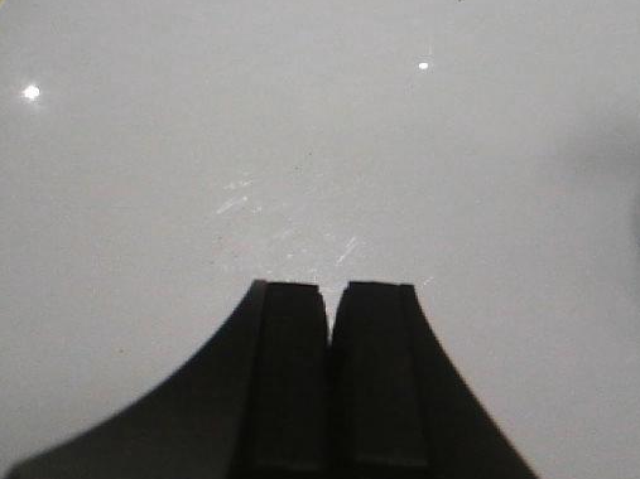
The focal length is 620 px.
Query: I want to know how far the point at 364,320 is from the camera.
Result: That's 10.1 centimetres.
Query: i need the depth for the point at 441,378
Result: Close to 8.8 centimetres.
Query: How far away from the viewer does the point at 500,308 sit?
Result: Somewhere near 37.7 centimetres.
Query: How far into the scene is the point at 292,403, counting from the camera?
Result: About 8.2 centimetres.
Query: How far into the scene is the point at 198,456, counting from the camera?
Result: About 6.8 centimetres.
Query: How much farther from the viewer is the point at 172,202 than the point at 530,289?
Result: It's 6.7 centimetres farther away.
